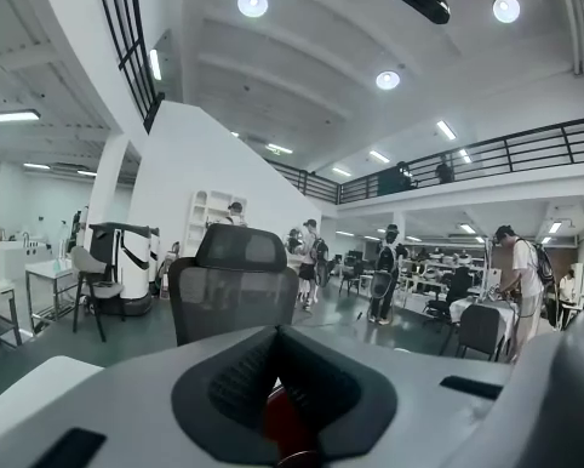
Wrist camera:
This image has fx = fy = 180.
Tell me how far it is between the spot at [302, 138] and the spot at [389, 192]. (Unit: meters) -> 4.42 m.
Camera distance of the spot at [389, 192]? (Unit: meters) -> 4.79 m.
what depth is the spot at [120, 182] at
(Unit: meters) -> 4.05 m.
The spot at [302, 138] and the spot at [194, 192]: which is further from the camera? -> The spot at [302, 138].
